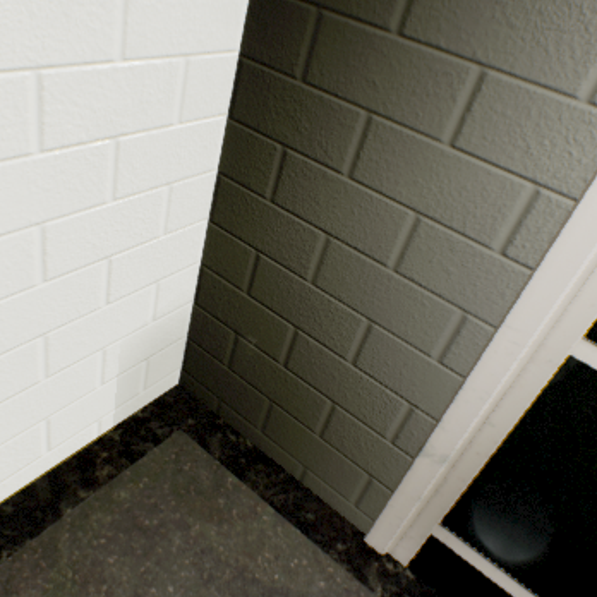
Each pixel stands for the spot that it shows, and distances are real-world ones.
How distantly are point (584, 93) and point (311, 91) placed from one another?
0.59 m

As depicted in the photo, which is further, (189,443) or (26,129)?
(189,443)

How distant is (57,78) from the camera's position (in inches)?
40.5

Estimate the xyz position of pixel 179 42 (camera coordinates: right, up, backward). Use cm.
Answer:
(-28, 59, -124)

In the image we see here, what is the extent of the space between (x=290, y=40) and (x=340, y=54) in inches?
5.6

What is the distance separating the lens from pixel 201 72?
4.45ft

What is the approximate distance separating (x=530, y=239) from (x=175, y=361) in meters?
1.31

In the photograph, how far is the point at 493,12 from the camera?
1.10 meters

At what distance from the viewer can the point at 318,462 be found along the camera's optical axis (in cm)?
185

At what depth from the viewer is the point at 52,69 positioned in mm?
1011

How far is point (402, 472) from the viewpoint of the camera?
1.66 metres

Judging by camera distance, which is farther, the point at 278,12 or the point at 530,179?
the point at 278,12

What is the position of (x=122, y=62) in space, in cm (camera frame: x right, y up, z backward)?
(-38, 50, -114)

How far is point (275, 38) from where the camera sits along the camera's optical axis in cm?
136

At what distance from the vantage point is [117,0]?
106 cm

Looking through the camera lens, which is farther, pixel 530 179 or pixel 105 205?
pixel 105 205

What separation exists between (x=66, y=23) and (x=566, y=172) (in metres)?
1.00

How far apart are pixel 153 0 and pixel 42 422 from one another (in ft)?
3.82

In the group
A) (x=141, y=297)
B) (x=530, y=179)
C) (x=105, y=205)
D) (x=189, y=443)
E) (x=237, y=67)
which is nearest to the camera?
(x=530, y=179)

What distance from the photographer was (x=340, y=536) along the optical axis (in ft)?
5.96

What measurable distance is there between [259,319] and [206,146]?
1.84ft

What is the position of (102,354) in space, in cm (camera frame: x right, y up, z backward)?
(-60, -17, -162)

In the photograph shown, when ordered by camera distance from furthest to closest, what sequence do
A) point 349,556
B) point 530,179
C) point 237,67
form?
point 349,556 > point 237,67 > point 530,179
